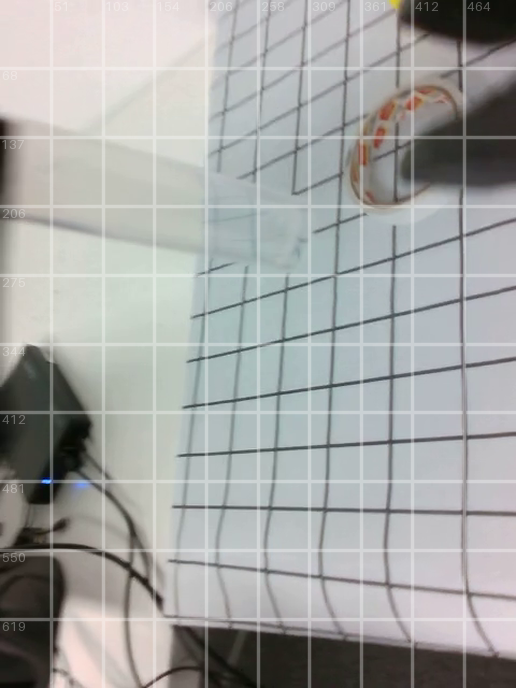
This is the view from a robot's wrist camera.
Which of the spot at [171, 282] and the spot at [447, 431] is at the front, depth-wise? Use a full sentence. In the comparison between the spot at [171, 282] and the spot at [447, 431], the closer to the camera is the spot at [447, 431].
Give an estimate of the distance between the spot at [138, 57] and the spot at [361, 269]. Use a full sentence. In the real scene, the spot at [138, 57] and the spot at [361, 269] are separated by 43.4 centimetres, point to point.
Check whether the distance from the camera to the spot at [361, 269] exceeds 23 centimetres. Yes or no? yes
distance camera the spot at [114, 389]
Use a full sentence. The z-distance from the camera to the spot at [114, 389] is 60.7 centimetres.
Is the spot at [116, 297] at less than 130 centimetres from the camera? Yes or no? yes
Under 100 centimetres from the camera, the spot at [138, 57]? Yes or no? yes
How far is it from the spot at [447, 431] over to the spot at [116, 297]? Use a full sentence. A string stretched from the spot at [447, 431] to the spot at [116, 297] would measure 39.9 centimetres.
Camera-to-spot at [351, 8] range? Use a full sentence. From the lens, the spot at [351, 8] is about 48.8 centimetres away.
